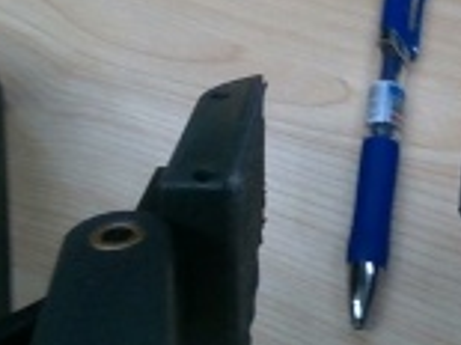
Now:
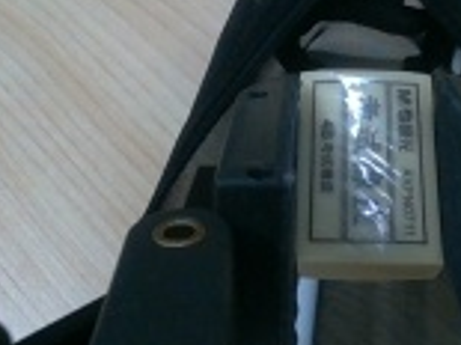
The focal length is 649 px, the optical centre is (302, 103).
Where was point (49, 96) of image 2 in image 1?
out of view
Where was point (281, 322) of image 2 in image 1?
on the gripper
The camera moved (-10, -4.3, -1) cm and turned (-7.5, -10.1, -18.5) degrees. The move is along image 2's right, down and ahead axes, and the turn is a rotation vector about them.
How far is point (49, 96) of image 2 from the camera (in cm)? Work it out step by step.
Same point in image 1: out of view, so can't triangulate
Depth by eye ~ 24.2 cm
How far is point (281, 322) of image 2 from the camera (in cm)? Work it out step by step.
Same point in image 1: it moves with the camera, so can't triangulate
Depth by eye ~ 7.8 cm
